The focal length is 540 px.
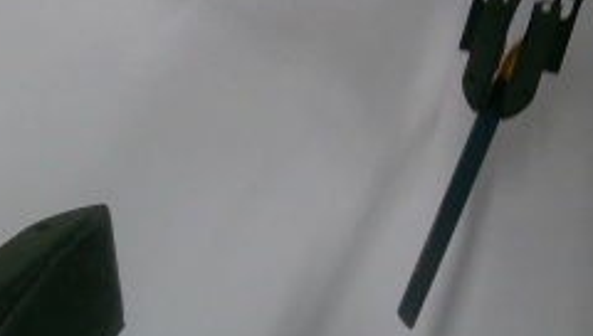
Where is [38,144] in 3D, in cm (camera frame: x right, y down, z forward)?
(-10.6, -0.9, 22.6)

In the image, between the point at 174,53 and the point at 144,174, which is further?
the point at 174,53

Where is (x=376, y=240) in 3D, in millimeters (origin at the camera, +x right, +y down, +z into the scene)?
(30, 27, 199)

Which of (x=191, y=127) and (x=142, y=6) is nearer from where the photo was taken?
(x=191, y=127)

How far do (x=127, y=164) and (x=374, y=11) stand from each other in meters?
0.16

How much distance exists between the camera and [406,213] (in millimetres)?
207

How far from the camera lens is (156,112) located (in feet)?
0.79

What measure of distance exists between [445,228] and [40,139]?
168 millimetres

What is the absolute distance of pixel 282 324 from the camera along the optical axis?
0.576ft

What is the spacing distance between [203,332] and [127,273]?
36 mm

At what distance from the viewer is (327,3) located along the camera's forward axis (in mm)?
303

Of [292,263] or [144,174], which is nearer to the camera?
[292,263]

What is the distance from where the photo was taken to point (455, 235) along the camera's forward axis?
20.1 cm

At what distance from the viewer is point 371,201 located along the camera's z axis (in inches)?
8.32

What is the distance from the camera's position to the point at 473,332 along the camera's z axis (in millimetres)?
175

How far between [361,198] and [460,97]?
82mm

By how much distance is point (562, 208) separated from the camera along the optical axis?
0.21 meters

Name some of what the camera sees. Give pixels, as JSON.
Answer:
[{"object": "pencil", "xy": [445, 218]}]
